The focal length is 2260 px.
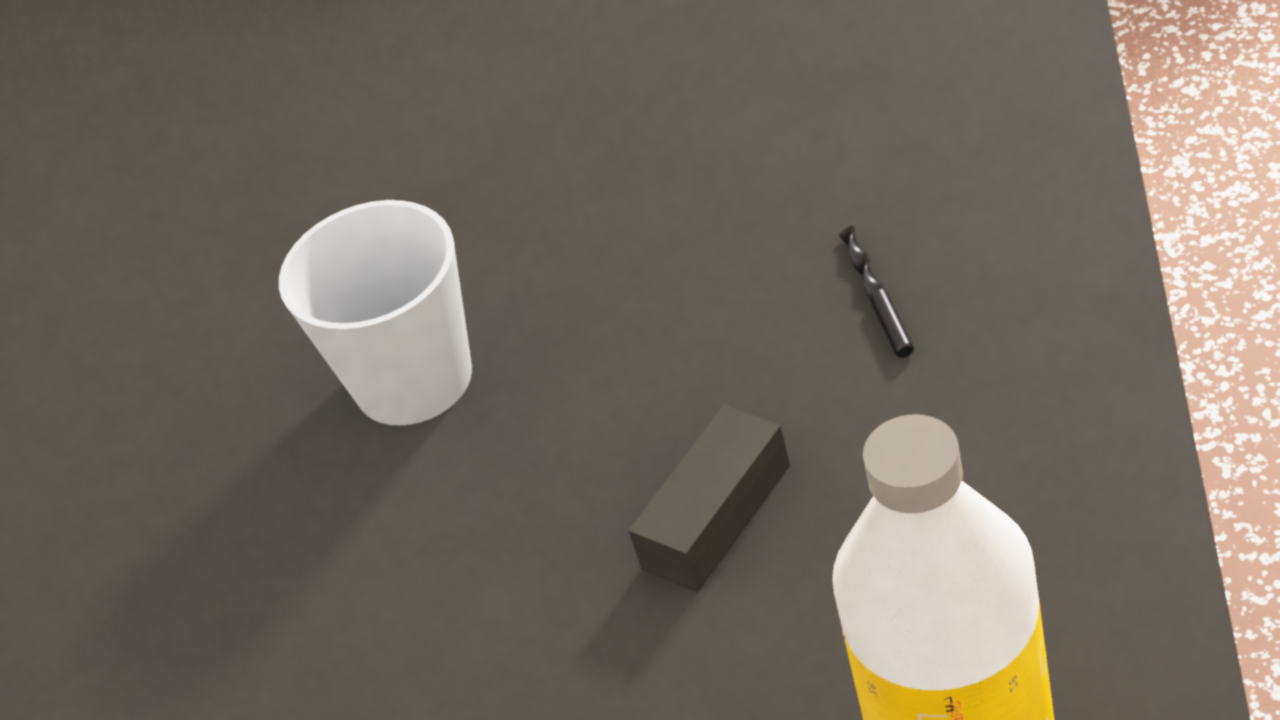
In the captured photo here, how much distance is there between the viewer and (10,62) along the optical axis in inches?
52.12

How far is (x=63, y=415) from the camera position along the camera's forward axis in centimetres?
110.8

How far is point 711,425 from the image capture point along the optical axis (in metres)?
0.979

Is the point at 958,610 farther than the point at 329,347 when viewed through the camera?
No

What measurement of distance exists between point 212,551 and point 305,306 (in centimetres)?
11.9

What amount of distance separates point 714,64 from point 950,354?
0.253 m

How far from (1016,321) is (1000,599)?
1.012 ft

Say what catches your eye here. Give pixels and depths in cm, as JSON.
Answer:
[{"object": "cup", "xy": [374, 282], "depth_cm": 106.9}, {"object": "block", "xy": [710, 498], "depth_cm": 95.1}]

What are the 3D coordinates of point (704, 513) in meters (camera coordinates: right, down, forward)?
(0.027, 0.064, 0.946)

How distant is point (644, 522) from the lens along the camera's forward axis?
950 mm

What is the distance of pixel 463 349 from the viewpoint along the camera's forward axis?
1049mm

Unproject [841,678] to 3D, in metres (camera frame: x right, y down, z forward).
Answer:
(0.081, 0.128, 0.908)

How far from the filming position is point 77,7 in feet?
4.426

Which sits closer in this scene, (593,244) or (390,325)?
(390,325)

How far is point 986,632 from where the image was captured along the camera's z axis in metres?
0.733

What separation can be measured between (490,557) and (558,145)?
0.269 metres

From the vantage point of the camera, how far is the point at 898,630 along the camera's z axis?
2.409ft
